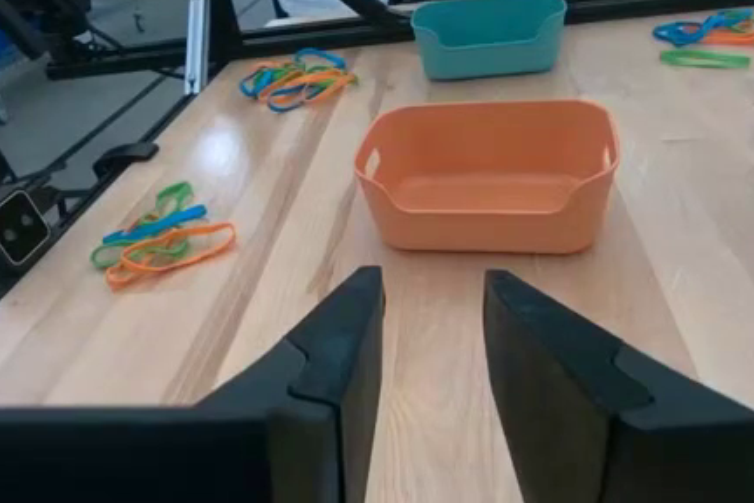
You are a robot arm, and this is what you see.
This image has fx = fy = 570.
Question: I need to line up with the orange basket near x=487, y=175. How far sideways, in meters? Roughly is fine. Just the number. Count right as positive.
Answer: 0.06

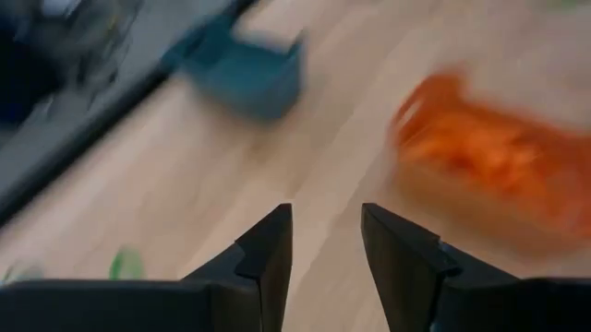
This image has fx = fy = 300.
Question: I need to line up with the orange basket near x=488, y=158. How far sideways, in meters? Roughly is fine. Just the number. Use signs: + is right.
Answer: 0.13

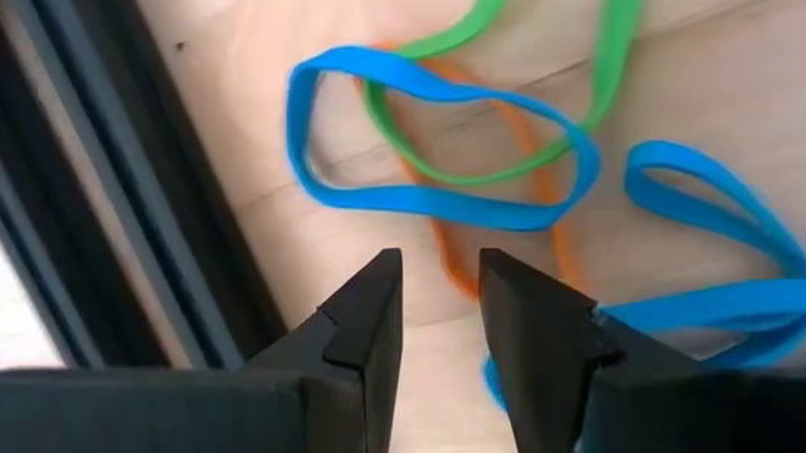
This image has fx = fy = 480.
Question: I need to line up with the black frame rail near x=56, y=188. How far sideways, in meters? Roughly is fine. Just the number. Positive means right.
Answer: -0.11

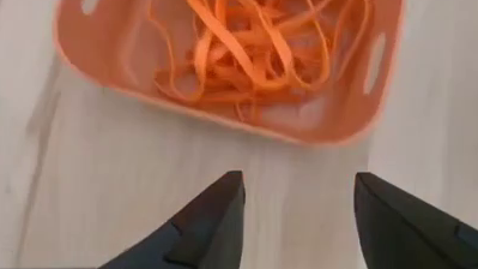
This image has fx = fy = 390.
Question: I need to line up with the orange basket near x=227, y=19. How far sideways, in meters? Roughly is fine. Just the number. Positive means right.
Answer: -0.03

